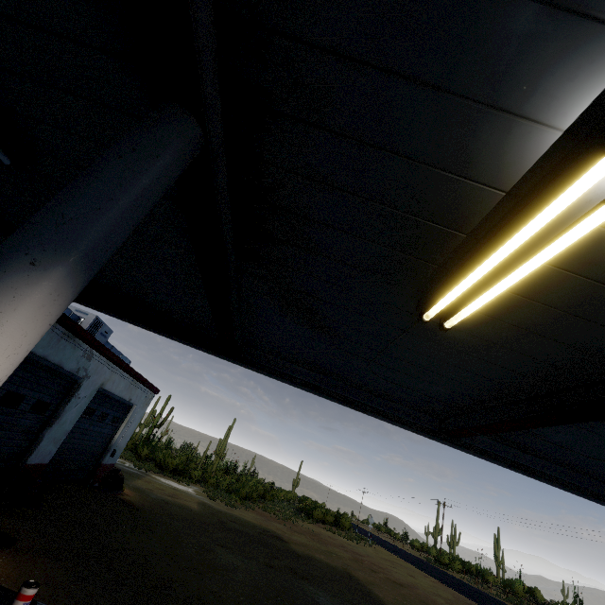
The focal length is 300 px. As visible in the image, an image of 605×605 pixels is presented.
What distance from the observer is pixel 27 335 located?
1.02 meters

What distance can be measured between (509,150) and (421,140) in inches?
15.7

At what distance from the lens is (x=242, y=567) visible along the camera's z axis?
32.4 feet

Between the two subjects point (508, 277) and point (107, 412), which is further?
point (107, 412)

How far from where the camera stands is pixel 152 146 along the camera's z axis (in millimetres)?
1372

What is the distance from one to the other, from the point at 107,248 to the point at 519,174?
1904 mm

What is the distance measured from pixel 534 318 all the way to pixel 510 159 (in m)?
1.37

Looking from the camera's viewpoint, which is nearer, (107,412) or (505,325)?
(505,325)

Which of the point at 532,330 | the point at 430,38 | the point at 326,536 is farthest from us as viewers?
the point at 326,536

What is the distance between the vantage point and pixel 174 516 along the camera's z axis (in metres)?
13.3

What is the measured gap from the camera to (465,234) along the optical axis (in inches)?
72.9

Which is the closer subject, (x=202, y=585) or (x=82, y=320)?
(x=202, y=585)

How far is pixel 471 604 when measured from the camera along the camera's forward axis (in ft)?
63.7

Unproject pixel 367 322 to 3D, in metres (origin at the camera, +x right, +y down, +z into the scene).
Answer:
(0.66, 0.21, 3.11)

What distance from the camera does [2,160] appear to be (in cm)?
245

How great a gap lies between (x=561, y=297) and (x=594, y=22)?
154cm

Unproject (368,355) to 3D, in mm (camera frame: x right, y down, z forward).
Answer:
(818, 665, 3766)

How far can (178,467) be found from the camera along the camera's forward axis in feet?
99.2

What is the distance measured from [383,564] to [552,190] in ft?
98.6

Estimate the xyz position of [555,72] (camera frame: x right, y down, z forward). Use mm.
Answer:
(949, -863, 1135)

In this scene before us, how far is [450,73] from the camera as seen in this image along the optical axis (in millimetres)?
1237

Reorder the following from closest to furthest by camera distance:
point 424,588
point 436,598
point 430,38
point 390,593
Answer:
point 430,38 < point 390,593 < point 436,598 < point 424,588

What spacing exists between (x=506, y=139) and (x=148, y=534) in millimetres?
13083
